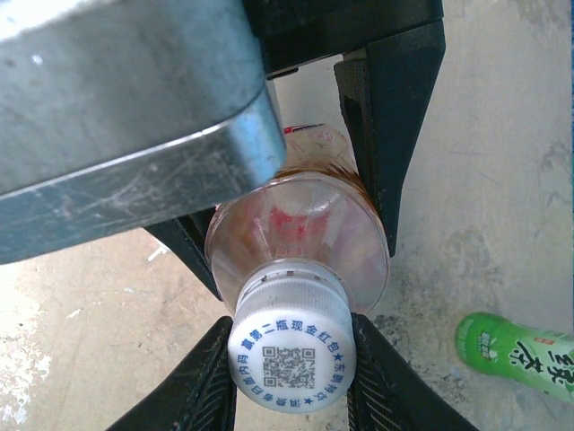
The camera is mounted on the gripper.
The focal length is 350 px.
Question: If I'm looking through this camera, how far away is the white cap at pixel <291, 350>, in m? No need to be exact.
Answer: The camera is 0.08 m from the white cap at pixel <291, 350>.

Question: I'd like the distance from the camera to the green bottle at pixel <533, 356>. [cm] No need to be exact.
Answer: Approximately 33 cm.

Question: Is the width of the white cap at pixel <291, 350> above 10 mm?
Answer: yes

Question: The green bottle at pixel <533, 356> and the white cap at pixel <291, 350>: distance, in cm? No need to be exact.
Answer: About 36 cm, straight-line.

